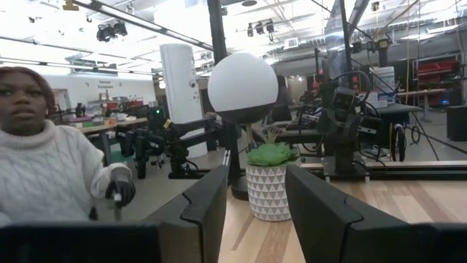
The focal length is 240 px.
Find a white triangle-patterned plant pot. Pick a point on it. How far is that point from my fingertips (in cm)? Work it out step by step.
Where the fingertips would meet: pixel (257, 173), depth ≈ 10.9 cm
White triangle-patterned plant pot: pixel (265, 177), depth ≈ 51.6 cm
Ahead = object depth − fingertip depth = 51.6 − 10.9 = 40.7 cm
Right of the fingertips ≈ 5.6 cm
Down from the fingertips ≈ 8.0 cm
Total distance = √(ahead² + right² + down²) = √(40.7² + 5.6² + 8.0²) = 41.9 cm
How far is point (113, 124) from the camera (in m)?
3.29
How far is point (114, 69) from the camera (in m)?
4.97
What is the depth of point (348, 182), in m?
0.69
